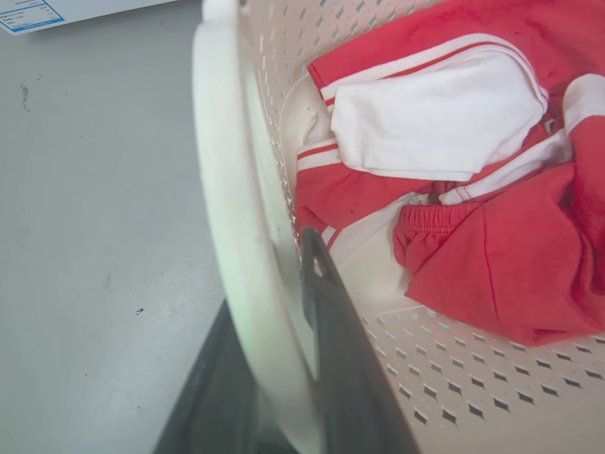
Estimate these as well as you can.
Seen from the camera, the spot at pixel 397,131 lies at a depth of 7 inches.
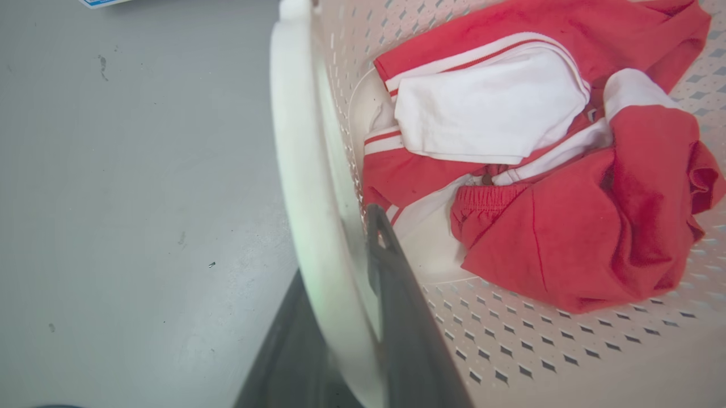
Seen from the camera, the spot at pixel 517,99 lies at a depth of 8 inches.
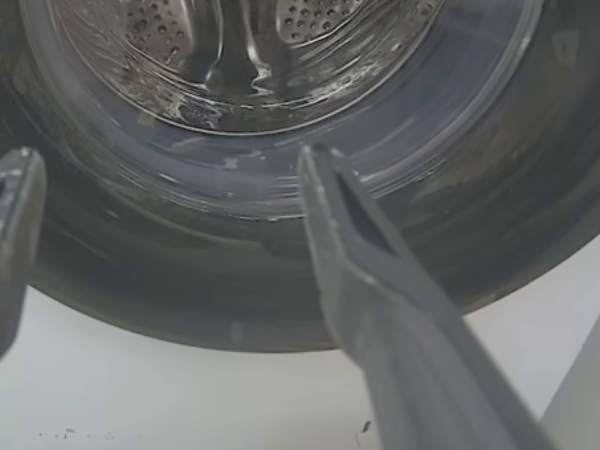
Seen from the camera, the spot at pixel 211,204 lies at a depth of 18 inches.
